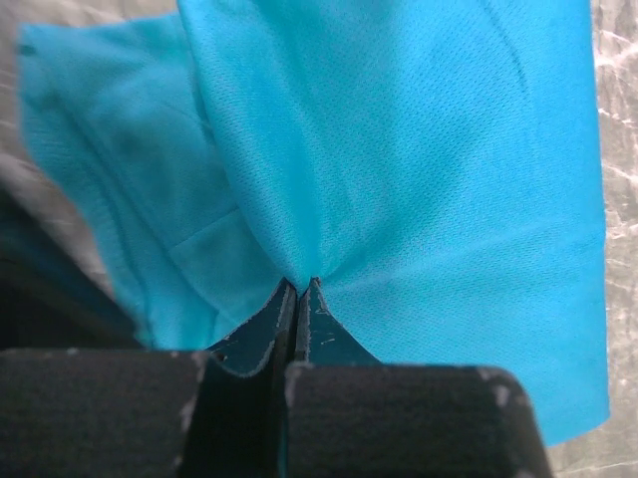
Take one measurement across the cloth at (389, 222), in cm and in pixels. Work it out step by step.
Actual size ≈ 23.1 cm
Endpoints: (88, 222), (603, 222)
Apparent size = 603 − 88 = 515 px
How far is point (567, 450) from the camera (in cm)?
23.0
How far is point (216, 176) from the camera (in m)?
0.166
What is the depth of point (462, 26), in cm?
14.7
